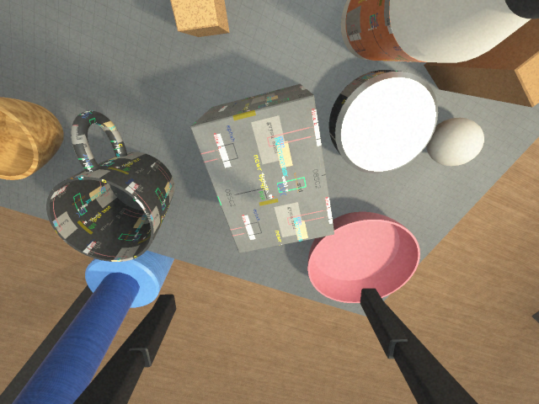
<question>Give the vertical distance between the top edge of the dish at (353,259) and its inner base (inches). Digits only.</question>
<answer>1.1</answer>
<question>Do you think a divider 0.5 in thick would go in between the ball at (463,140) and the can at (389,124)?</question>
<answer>no</answer>
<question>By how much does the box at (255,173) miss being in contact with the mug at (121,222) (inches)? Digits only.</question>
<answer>2.3</answer>
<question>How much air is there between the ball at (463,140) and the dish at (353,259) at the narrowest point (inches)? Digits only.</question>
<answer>2.7</answer>
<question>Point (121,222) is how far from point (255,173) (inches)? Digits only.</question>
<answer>6.6</answer>
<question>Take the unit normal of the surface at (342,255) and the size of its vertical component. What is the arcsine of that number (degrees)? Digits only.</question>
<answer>90</answer>
